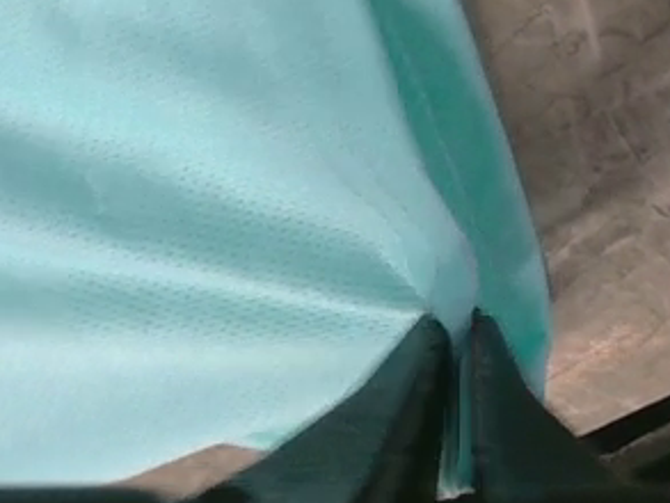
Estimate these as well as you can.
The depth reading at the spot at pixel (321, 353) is 172 mm.
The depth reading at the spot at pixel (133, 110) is 139 mm.
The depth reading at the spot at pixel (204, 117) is 138 mm.
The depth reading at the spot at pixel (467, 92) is 130 mm.
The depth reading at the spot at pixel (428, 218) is 144 mm.
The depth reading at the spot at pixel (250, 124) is 137 mm.
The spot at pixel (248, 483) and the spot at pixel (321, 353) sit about 88 mm from each other.
